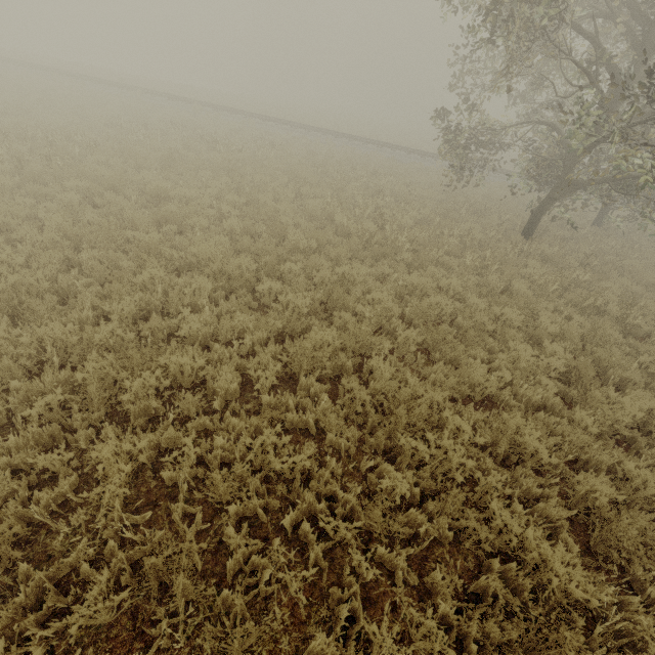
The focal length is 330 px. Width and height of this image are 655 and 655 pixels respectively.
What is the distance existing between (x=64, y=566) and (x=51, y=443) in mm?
1509

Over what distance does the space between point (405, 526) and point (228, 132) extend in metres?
21.8

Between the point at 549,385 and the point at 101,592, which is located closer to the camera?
the point at 101,592

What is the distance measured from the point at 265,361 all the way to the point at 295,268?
3.04 metres

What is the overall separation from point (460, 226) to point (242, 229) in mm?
8131

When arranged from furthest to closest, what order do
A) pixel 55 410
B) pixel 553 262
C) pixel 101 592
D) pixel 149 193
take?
1. pixel 553 262
2. pixel 149 193
3. pixel 55 410
4. pixel 101 592

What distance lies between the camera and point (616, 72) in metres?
9.37

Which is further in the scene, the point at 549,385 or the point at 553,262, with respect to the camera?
the point at 553,262

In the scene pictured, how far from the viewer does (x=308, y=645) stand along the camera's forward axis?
2.93 meters

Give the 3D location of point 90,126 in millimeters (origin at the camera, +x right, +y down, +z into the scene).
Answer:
(-10473, -8890, 14477)

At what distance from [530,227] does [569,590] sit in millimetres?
12043

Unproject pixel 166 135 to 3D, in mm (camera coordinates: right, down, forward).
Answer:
(-8367, -9961, 17000)

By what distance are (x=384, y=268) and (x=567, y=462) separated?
5531mm

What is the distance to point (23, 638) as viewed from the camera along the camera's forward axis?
265 centimetres

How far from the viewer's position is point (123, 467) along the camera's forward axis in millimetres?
3246

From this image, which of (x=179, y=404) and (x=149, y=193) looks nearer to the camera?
(x=179, y=404)

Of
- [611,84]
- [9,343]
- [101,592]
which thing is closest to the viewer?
[101,592]

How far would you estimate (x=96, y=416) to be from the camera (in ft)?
13.6

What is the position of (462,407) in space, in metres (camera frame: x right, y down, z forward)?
(2.23, 1.33, 5.43)

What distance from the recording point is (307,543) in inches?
140

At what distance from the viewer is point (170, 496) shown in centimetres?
370

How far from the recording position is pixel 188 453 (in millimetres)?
3752

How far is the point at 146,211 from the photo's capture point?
346 inches
